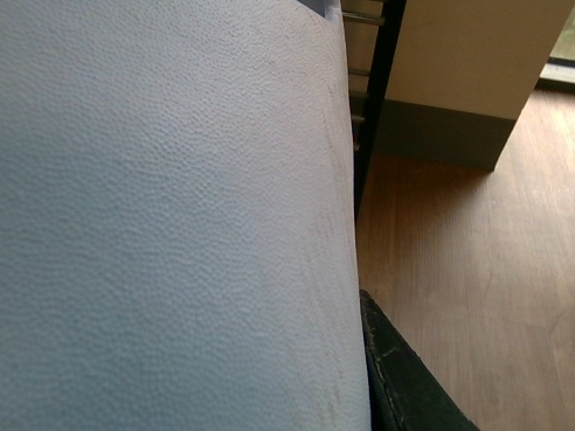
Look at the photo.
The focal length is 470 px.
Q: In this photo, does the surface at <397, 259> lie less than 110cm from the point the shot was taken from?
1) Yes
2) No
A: 1
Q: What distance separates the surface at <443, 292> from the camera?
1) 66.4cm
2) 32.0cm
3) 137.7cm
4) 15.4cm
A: 1
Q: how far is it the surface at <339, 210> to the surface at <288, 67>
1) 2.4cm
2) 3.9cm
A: 1
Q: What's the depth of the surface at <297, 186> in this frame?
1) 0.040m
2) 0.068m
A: 2
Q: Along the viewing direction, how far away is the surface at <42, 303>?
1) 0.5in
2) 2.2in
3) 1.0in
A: 2
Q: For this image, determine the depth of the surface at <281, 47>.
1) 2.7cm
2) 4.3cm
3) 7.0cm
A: 3
